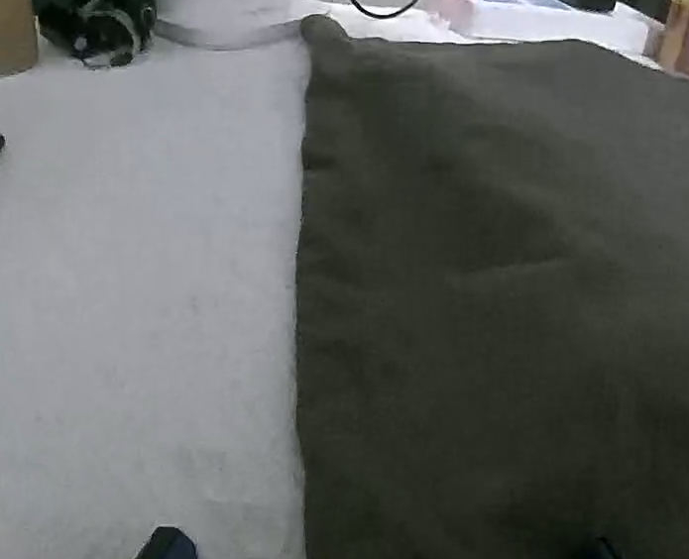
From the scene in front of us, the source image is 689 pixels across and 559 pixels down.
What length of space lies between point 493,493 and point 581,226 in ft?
0.350

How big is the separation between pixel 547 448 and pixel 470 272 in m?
0.063

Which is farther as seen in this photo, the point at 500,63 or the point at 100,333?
the point at 500,63

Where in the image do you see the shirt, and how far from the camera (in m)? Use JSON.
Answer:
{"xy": [596, 323], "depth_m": 0.153}

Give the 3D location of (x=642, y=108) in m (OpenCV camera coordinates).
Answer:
(0.160, -0.100, 0.298)

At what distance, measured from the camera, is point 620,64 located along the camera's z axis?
0.341 m

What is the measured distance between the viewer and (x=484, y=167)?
8.49 inches

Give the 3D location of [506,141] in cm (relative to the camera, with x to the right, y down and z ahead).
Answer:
(6.3, -5.7, 23.5)

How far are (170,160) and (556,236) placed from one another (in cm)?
14.7

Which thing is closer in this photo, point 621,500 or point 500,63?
point 621,500

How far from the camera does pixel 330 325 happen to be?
161mm

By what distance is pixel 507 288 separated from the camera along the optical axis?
165mm

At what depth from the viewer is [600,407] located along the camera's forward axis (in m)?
0.132

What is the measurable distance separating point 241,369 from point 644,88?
0.981 ft

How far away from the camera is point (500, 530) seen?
0.112 meters

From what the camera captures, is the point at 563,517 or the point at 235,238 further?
the point at 235,238

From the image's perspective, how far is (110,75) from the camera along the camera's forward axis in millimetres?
299

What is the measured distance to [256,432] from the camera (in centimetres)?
13.9
